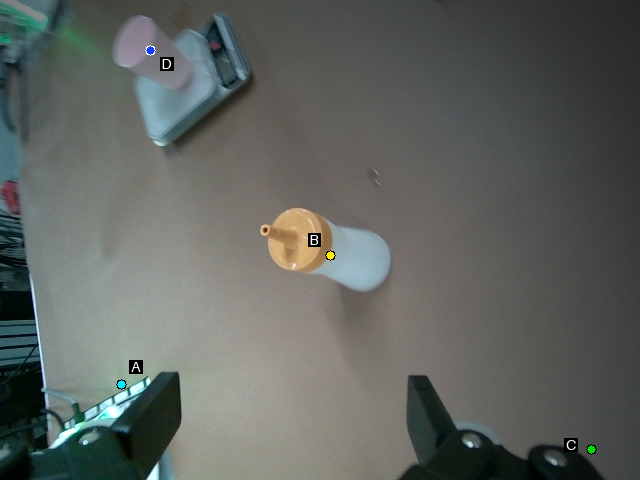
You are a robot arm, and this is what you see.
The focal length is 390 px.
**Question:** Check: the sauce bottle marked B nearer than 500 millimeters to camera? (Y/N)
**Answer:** Y.

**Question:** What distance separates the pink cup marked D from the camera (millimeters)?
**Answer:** 522 millimeters, roughly.

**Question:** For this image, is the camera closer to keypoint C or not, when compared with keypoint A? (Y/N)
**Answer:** Y.

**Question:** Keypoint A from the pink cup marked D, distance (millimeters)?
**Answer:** Best guess: 506 millimeters.

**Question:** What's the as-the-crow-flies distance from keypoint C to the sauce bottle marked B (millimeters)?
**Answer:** Just about 286 millimeters.

